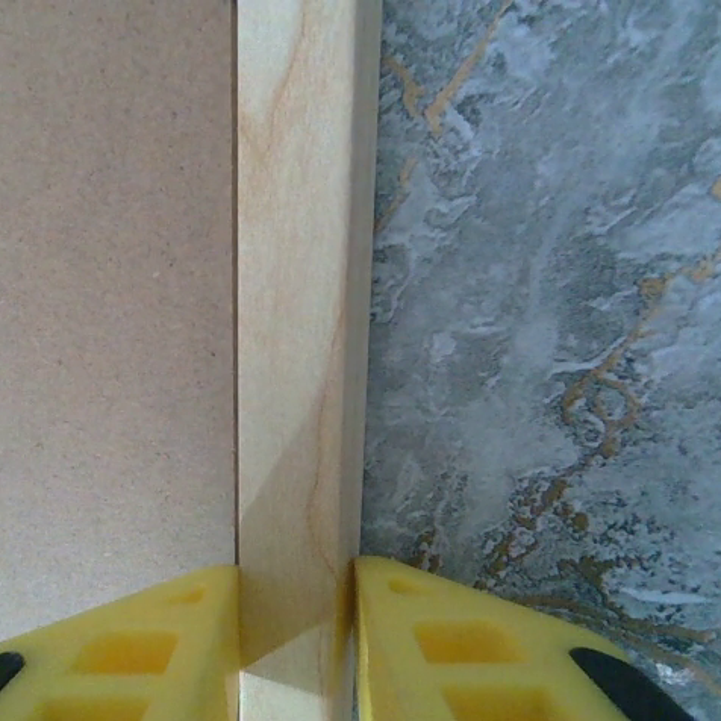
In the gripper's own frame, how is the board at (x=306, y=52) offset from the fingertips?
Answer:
0.1 centimetres to the right; 7.6 centimetres up; 1.7 centimetres forward
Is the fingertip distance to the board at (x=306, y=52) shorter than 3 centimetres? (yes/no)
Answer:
No
